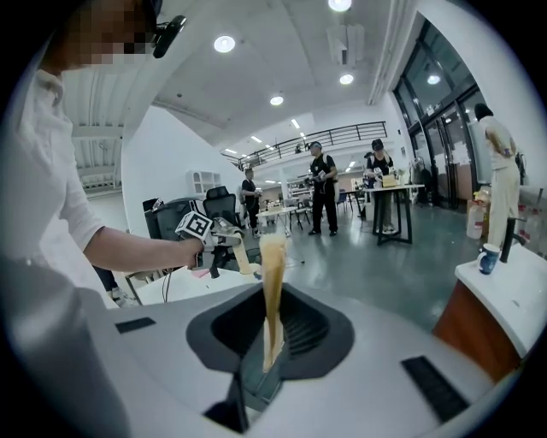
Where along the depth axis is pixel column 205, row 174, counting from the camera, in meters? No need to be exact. It's 3.06 m away.
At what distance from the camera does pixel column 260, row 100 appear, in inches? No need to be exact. Close to 181 in.
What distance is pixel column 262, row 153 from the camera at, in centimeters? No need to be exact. 682 cm from the camera.
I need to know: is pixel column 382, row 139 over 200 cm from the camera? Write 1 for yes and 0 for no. 1
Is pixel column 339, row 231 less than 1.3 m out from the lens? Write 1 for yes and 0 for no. 0
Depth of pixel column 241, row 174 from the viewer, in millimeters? Somewhere near 4740 mm.
